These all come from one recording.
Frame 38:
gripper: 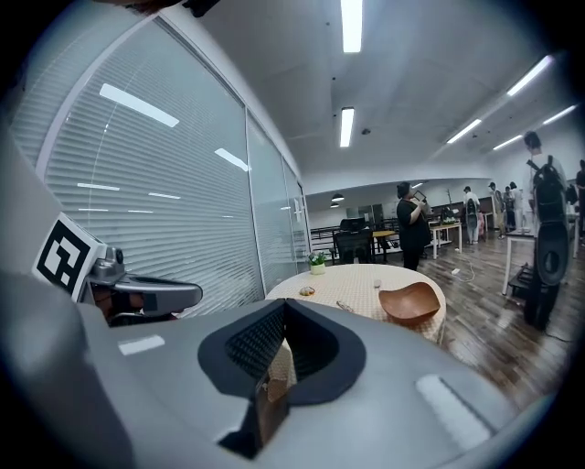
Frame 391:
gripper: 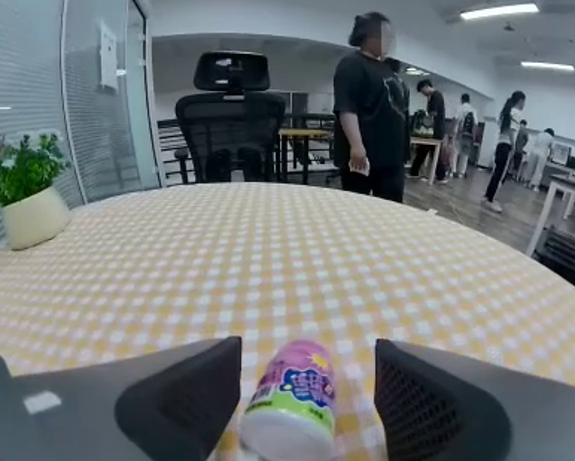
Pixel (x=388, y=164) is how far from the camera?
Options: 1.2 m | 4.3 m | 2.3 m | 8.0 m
1.2 m
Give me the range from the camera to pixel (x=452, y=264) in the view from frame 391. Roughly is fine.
0.2 m
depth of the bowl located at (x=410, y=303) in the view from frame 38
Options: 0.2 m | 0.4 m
0.4 m
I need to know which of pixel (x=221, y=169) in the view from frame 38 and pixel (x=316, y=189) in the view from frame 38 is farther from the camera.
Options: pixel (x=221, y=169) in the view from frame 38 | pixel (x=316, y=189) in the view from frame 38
pixel (x=316, y=189) in the view from frame 38
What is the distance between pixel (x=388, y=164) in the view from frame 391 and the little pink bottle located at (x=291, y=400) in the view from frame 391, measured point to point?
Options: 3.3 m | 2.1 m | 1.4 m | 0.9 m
1.4 m
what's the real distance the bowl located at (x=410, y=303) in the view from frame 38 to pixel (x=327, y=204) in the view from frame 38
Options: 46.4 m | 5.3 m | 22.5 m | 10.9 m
5.3 m
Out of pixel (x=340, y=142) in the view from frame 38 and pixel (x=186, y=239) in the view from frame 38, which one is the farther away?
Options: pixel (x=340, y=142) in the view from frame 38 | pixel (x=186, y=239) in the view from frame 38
pixel (x=340, y=142) in the view from frame 38
